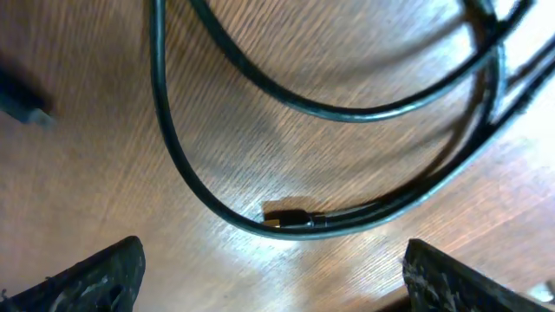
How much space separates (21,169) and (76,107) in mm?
65

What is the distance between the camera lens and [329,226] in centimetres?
17.4

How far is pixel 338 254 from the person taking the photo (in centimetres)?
20.1

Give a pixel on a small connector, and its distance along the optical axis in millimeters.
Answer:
[286, 219], 178 millimeters

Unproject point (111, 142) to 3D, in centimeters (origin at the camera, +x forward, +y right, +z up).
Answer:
(14.8, -8.7, 0.6)

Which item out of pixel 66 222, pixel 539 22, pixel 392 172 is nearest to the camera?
pixel 539 22

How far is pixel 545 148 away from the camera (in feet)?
0.46

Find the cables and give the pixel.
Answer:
(347, 215)

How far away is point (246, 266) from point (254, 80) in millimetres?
150

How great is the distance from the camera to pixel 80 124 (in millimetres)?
142

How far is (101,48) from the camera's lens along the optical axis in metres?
0.12

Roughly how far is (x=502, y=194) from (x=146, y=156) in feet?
0.67

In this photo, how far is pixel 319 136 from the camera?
0.14 m

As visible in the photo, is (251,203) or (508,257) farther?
(508,257)

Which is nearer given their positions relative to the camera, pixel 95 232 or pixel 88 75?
pixel 88 75

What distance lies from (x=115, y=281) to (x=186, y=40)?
0.299ft

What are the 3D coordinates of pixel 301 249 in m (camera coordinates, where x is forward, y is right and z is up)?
(0.199, 0.018, -0.067)

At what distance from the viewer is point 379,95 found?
127 millimetres

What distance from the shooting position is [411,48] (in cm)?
11.4
